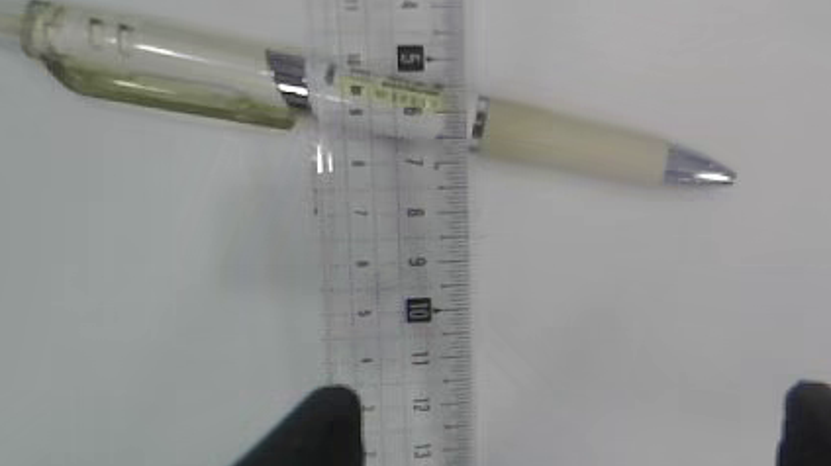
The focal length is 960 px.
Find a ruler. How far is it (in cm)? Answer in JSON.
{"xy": [385, 71], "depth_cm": 18.5}
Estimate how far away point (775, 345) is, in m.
0.211
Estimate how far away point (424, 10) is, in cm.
18.3
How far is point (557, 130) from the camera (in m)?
0.192
